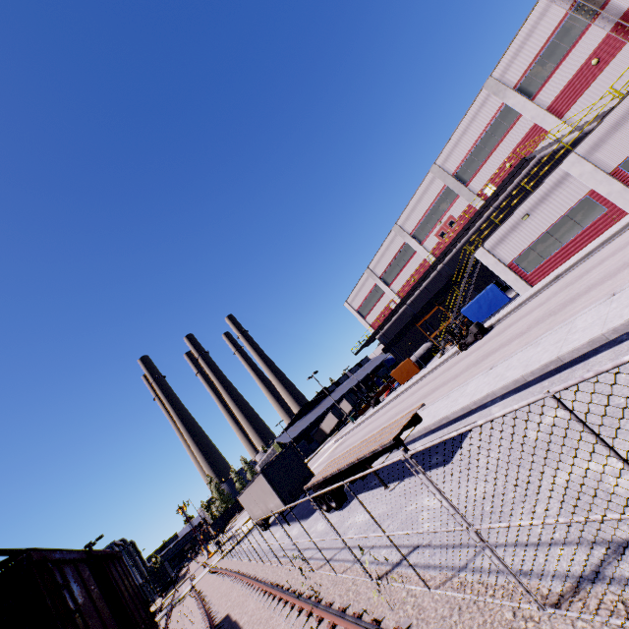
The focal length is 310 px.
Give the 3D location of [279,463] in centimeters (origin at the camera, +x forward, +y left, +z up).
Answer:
(2053, 228, -972)

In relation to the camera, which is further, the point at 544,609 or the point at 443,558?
the point at 443,558

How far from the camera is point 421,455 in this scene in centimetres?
1257

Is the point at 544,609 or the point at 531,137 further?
the point at 531,137

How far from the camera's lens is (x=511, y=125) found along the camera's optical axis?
90.4 ft

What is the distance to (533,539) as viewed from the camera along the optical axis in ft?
14.7

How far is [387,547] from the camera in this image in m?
7.55

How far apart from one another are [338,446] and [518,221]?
105ft

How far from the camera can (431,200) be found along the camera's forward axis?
115 ft

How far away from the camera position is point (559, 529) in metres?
4.32

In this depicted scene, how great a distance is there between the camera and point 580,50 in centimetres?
2308

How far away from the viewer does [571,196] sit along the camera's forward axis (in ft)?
67.8

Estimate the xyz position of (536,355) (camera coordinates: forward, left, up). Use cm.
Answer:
(1035, -729, -134)

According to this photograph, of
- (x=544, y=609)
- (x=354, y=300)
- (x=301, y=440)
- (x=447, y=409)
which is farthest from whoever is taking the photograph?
(x=301, y=440)

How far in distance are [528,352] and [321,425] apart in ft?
222

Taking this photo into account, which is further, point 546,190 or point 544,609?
point 546,190

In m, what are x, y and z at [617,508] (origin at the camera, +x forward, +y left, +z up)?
(3.93, -3.79, -2.43)

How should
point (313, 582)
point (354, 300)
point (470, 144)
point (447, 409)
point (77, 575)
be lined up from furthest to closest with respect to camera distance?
point (354, 300) → point (470, 144) → point (447, 409) → point (313, 582) → point (77, 575)

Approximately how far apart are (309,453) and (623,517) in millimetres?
82019

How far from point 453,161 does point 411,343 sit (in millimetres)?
23929

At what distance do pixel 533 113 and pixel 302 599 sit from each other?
1386 inches

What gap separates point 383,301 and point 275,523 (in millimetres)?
30456

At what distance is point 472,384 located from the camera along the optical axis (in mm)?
13516
